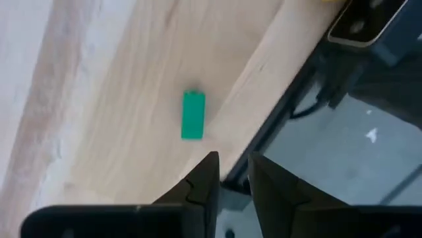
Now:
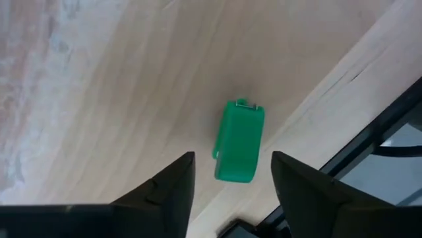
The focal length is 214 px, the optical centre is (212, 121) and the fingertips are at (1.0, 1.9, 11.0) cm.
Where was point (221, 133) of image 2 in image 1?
[183, 111]
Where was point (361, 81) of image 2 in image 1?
[265, 71]
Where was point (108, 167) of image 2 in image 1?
[116, 140]
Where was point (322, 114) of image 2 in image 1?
[248, 94]
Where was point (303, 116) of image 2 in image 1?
[236, 95]
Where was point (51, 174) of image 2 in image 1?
[79, 151]
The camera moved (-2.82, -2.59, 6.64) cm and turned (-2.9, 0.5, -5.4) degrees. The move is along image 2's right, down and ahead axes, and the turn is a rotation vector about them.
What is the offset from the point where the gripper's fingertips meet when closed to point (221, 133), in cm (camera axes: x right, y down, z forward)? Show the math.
In image 1: (183, 111)
Lens distortion: small
With the camera's turn undone = (183, 111) rotated by (2.9, -0.5, 5.4) degrees = (183, 97)
Disparity in x = 183 − 221 = -38 px
Pixels from centre = 183 − 212 = -29 px
Depth = (focal length × move right − pixels from centre × move ahead) ÷ disparity = (214 × (-2.82) − (-29) × 6.64) ÷ (-38) = (-603.48 − (-192.56)) ÷ (-38) = -410.92 ÷ (-38) = 10.8 cm
Right of the camera = (x − centre x) × depth ÷ focal length = (221 − 212) × 10.8 ÷ 214 = 0.5 cm
Down from the camera = (y − centre y) × depth ÷ focal length = (133 − 121) × 10.8 ÷ 214 = 0.6 cm
From the fingertips = (right, down, depth) − fingertips = (0.5, 0.6, 10.8) − (1.0, 1.9, 11.0) = (-0.5, -1.3, -0.2) cm
Between the fingers? maybe
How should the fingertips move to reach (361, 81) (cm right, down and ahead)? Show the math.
In image 1: (265, 71)
Lens distortion: small
With the camera's turn undone = (265, 71) rotated by (2.9, -0.5, 5.4) degrees = (269, 65)
Disparity in x = 269 − 361 = -92 px
Pixels from centre = 269 − 212 = 57 px
Depth = (focal length × move right − pixels from centre × move ahead) ÷ disparity = (214 × (-2.82) − 57 × 6.64) ÷ (-92) = (-603.48 − 378.48) ÷ (-92) = -981.96 ÷ (-92) = 10.7 cm
Right of the camera = (x − centre x) × depth ÷ focal length = (361 − 212) × 10.7 ÷ 214 = 7.5 cm
Down from the camera = (y − centre y) × depth ÷ focal length = (81 − 121) × 10.7 ÷ 214 = -2.0 cm
From the fingertips = (right, down, depth) − fingertips = (7.5, -2.0, 10.7) − (1.0, 1.9, 11.0) = (6.5, -3.9, -0.3) cm
Between the fingers? no
